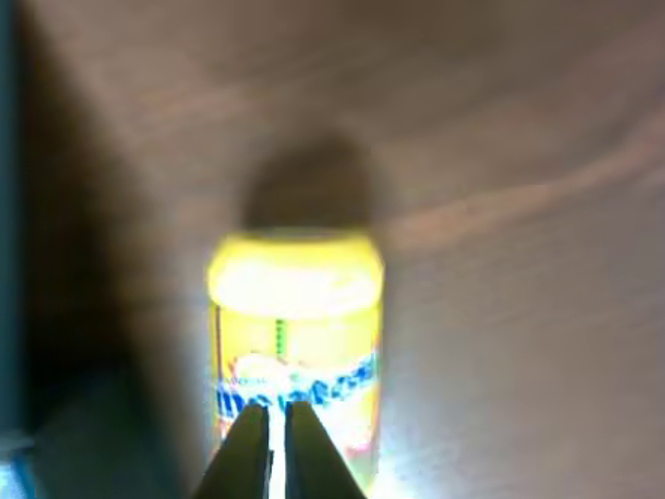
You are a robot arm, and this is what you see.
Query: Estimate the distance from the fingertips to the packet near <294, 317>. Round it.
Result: 6 centimeters.
